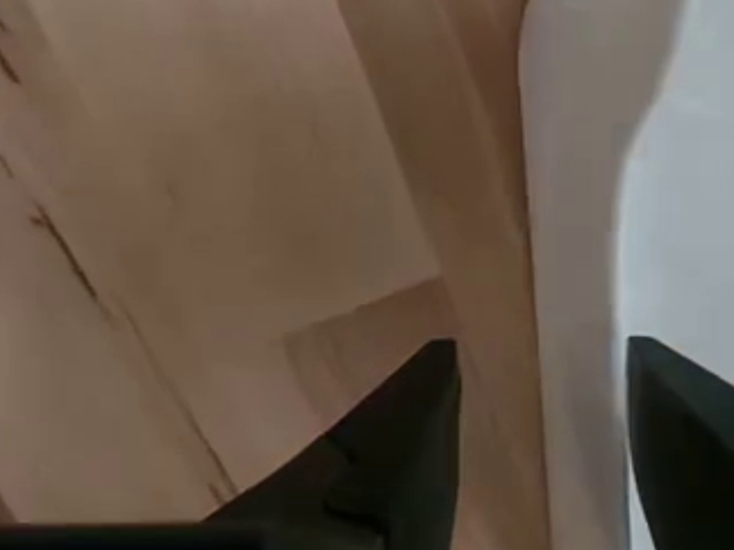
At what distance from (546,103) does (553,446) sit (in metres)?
0.067

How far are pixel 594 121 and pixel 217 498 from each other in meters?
0.098

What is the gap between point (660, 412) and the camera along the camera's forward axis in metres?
0.086

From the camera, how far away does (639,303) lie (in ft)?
0.447

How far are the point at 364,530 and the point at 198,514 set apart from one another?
0.097 metres

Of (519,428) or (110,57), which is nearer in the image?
(110,57)

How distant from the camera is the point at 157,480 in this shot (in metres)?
0.143

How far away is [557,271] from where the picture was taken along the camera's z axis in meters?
0.132

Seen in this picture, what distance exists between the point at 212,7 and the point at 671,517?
0.328ft

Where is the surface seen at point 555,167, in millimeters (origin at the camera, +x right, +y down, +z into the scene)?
(33, -19, 126)

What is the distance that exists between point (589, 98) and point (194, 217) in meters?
0.071

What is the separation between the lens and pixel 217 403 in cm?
13.9

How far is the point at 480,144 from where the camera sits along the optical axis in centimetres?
12.7

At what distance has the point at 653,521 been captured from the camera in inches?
3.53

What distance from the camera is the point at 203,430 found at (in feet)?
0.462

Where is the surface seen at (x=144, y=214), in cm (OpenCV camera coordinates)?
(-3.7, -1.0, 13.0)

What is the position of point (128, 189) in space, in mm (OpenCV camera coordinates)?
(-39, -14, 129)

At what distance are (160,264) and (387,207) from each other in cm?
4.0

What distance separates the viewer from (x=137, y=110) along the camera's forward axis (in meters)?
0.125
